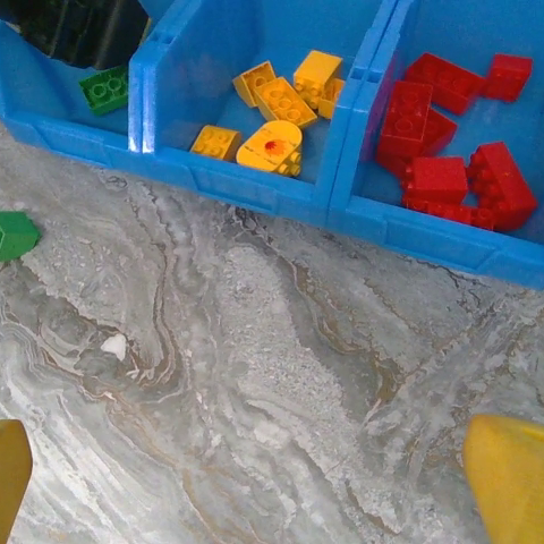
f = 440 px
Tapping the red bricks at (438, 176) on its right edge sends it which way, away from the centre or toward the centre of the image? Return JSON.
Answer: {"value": "toward the centre"}
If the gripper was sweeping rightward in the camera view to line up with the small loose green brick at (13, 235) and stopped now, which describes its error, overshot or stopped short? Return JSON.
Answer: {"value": "overshot"}
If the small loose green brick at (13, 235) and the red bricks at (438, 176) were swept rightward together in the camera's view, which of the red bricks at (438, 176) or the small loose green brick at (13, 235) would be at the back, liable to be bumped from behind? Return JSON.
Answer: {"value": "the small loose green brick"}
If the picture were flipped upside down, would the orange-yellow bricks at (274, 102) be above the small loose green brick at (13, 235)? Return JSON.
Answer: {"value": "no"}
